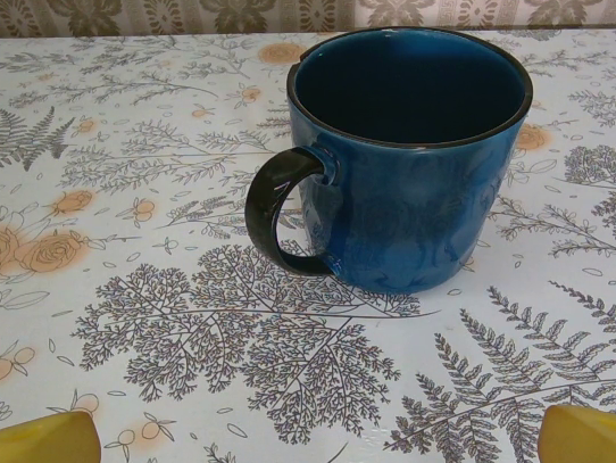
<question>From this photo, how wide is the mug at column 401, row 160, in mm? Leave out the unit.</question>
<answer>81</answer>
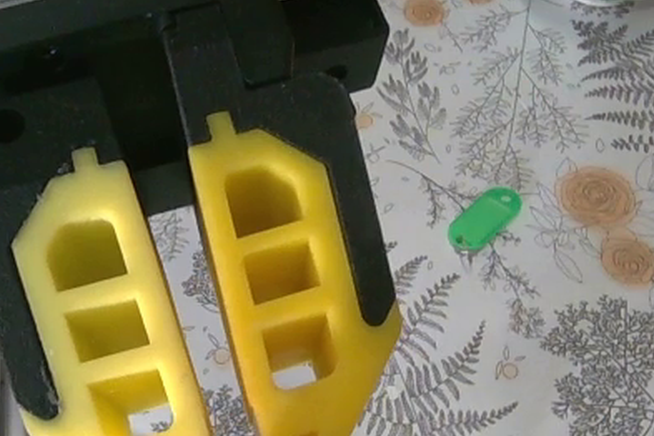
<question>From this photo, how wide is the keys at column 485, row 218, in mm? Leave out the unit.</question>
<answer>21</answer>
